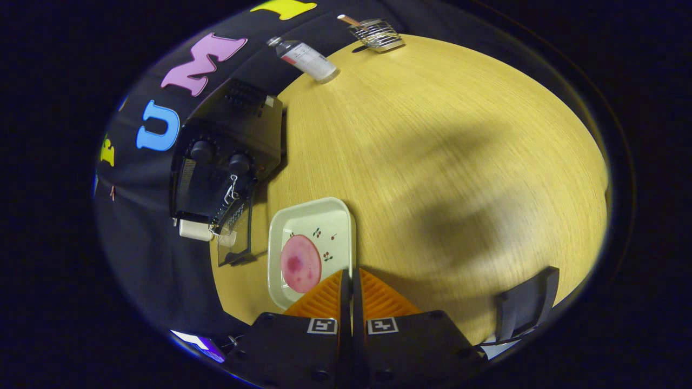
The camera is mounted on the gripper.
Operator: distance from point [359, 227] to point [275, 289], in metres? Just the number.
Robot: 0.158
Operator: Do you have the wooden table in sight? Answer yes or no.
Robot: Yes
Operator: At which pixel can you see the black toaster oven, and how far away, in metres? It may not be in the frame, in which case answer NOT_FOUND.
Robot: [224, 162], 0.220 metres
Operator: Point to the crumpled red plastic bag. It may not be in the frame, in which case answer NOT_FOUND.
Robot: NOT_FOUND
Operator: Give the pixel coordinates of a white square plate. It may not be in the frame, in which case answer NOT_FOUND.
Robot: [334, 223]
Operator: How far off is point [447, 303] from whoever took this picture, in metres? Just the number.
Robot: 0.107
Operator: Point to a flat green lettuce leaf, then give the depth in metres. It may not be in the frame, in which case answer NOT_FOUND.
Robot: NOT_FOUND
